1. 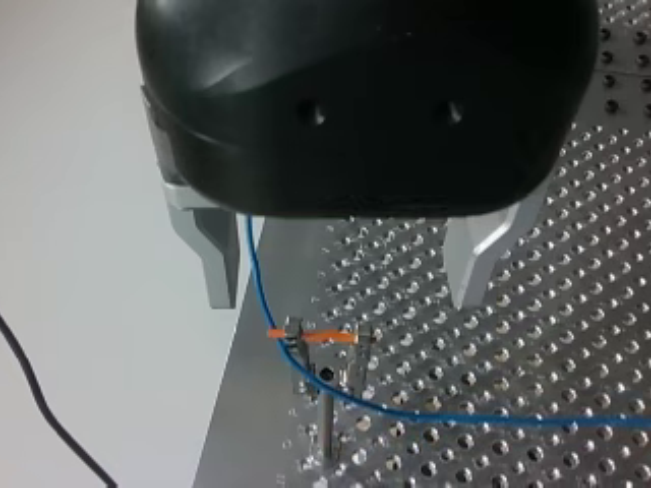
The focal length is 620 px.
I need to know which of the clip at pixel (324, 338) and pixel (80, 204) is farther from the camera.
Pixel (80, 204)
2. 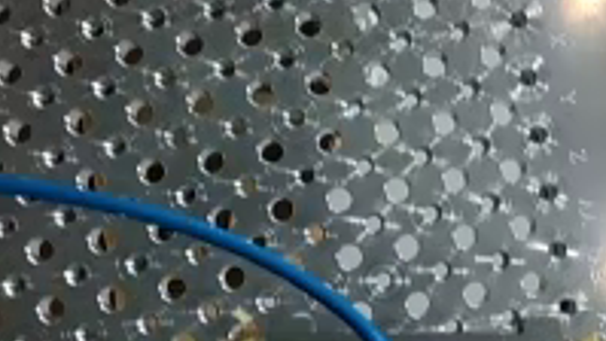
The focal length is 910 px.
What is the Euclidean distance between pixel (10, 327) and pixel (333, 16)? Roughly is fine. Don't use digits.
Six inches
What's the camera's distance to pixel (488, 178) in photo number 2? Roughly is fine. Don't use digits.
Twelve inches
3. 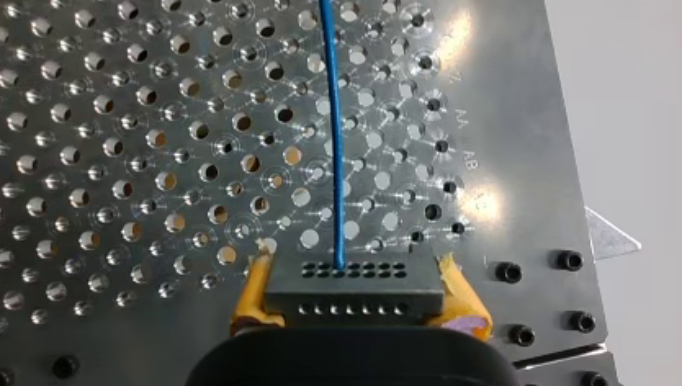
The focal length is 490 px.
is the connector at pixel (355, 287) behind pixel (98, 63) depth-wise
Nope
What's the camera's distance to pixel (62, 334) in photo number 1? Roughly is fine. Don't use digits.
Sixteen inches
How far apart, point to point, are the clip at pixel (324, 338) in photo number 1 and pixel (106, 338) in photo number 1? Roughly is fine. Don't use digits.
Nine inches
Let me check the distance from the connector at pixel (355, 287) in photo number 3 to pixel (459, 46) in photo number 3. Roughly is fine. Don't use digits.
Six inches
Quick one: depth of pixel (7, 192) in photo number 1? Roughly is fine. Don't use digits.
Nineteen inches
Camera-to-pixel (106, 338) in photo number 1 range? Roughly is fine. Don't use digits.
Sixteen inches
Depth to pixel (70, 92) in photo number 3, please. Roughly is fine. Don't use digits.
Nine inches
